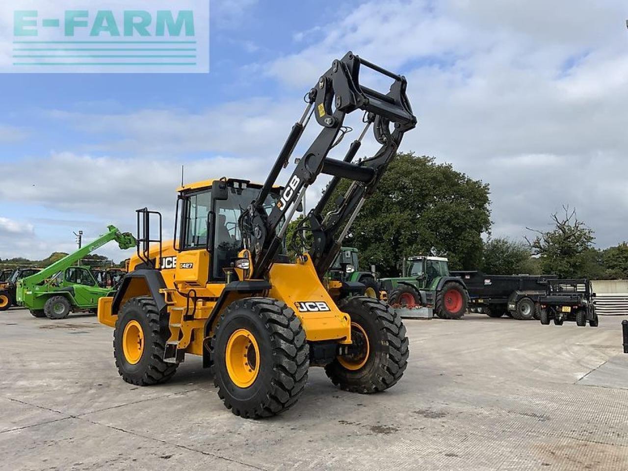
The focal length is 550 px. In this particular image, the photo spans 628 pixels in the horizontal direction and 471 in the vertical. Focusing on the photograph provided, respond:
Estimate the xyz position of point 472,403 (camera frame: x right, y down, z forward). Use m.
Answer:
(1.95, 2.07, 6.71)

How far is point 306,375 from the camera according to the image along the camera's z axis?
19.0ft

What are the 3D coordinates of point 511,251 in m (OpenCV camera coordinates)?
(17.44, 1.45, 48.19)

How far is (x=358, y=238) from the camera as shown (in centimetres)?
3738

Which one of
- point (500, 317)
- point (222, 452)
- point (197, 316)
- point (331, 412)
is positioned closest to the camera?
point (222, 452)

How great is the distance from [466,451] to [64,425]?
4049 mm

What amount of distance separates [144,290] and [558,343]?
386 inches

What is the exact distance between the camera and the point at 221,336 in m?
6.28

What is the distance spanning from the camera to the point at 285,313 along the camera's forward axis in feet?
19.2

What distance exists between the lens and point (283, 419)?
5.89m

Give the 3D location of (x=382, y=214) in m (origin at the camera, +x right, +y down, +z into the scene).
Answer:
(4.62, -1.44, 36.84)

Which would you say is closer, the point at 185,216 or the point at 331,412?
the point at 331,412

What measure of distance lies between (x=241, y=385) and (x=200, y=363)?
382 cm

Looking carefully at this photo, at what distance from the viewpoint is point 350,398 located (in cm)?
688

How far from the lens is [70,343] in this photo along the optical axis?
13.1 m

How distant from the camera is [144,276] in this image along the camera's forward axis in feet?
26.7

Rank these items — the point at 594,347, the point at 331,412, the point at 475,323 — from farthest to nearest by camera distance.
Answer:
the point at 475,323, the point at 594,347, the point at 331,412

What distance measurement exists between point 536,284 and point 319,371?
57.2ft

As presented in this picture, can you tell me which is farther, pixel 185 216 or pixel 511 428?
pixel 185 216

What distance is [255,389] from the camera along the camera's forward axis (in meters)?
5.78

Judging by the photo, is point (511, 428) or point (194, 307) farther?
point (194, 307)

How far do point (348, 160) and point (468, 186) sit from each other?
107ft

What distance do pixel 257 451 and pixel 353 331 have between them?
8.70 ft
